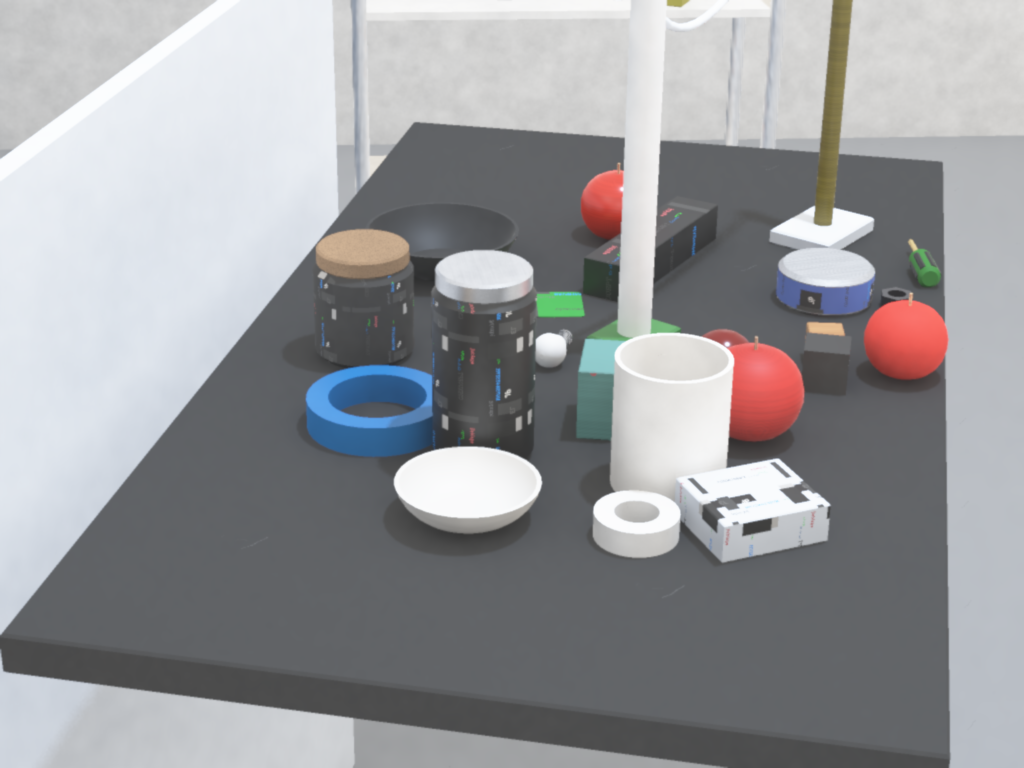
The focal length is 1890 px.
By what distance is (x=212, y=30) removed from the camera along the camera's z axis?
1.742 metres

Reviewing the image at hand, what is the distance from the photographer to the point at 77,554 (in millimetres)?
1281

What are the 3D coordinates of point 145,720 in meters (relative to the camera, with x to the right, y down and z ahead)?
(-0.339, 0.311, 1.745)

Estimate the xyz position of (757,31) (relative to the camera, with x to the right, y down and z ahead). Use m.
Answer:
(0.633, -0.909, 4.870)

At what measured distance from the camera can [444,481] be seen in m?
1.360

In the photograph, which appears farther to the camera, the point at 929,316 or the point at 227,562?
the point at 929,316

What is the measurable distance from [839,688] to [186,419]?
572 millimetres

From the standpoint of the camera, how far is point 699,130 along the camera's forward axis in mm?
4974

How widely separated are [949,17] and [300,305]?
3.598 m

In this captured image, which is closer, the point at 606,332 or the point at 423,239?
the point at 606,332

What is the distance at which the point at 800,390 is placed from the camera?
141.9cm

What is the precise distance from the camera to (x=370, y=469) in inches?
54.92

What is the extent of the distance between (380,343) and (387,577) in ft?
1.053

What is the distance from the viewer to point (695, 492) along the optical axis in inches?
51.54

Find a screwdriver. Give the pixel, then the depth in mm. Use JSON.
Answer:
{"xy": [924, 267], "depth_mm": 1711}

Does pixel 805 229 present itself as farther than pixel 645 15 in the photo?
Yes

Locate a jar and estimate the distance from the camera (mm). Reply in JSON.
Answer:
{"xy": [484, 352], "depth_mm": 1345}

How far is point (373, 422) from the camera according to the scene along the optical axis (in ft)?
4.629

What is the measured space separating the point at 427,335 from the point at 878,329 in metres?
0.378
